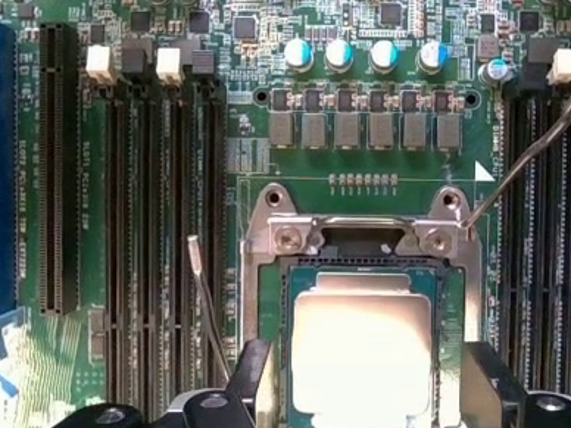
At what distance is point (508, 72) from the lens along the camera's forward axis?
0.177m

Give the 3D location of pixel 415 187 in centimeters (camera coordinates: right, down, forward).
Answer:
(4.2, -0.8, 18.3)

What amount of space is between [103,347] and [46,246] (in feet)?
0.123

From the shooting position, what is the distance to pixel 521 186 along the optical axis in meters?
0.178

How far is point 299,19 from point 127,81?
2.23 inches

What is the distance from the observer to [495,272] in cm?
18.2

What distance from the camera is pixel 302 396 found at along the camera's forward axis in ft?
0.592

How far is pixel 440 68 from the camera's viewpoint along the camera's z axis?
0.583 ft

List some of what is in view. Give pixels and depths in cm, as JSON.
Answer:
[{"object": "cpu", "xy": [362, 355], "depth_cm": 17.8}, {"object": "motherboard", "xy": [337, 11], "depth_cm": 18.2}]

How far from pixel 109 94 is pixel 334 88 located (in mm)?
68

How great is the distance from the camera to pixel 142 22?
186mm

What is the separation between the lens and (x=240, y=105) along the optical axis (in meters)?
0.185

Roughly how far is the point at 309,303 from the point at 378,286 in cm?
2.2

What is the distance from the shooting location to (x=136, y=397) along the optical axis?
190mm

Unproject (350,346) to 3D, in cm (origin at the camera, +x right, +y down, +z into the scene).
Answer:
(2.0, 4.1, 17.8)
